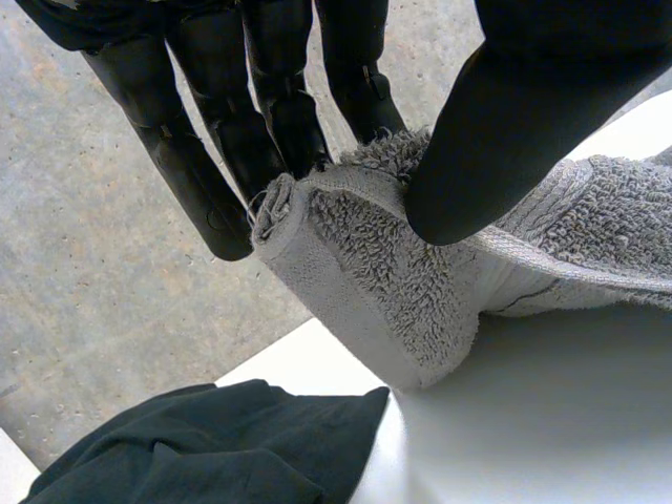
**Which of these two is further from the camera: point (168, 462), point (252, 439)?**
Point (252, 439)

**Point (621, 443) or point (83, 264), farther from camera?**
Point (83, 264)

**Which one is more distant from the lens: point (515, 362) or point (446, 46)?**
Point (446, 46)

